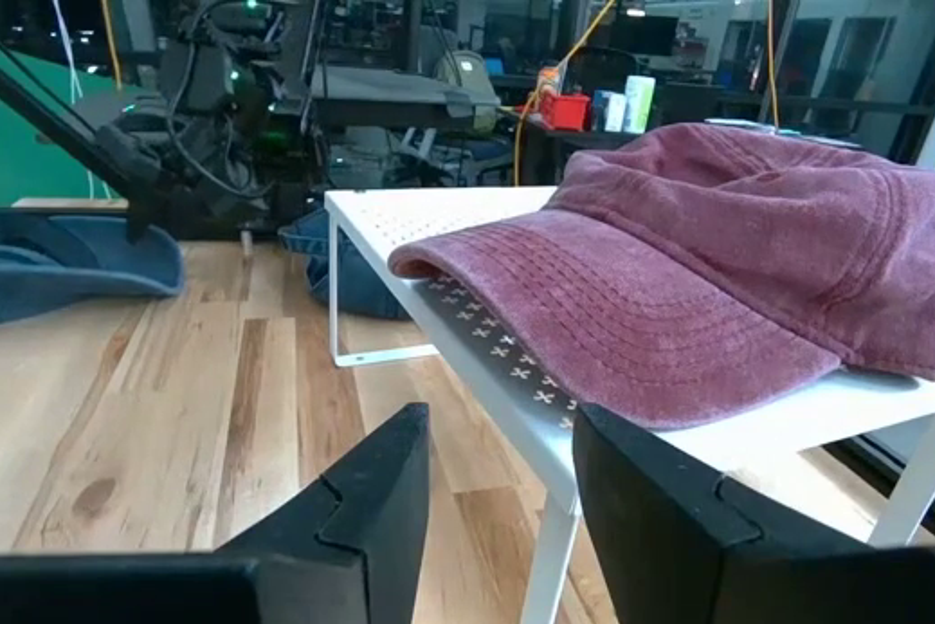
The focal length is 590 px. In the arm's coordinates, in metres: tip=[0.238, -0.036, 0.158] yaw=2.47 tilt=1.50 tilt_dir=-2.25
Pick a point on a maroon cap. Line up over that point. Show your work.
Maroon cap: pixel (732, 253)
Going straight down, the gripper lands: below the image
Gap right in the image ≈ 0.088 m
Gap up in the image ≈ 0.106 m
Image right, in the arm's axes = (cos(yaw), sin(yaw)) = (cos(2.47), sin(2.47)) = (-0.783, 0.622)
Image up, in the arm's axes = (-sin(yaw), cos(yaw)) = (-0.622, -0.783)
Move = gap right × image right + gap up × image up = 0.088 × (-0.783, 0.622) + 0.106 × (-0.622, -0.783) = (-0.135, -0.028) m
New position = tip + move = (0.238, -0.036) + (-0.135, -0.028) = (0.103, -0.064) m
Distance to move = √((-0.135)² + (-0.028)²) = 0.138 m
Lined up already (within 0.02 m)? 0.138 ≥ 0.02, so no
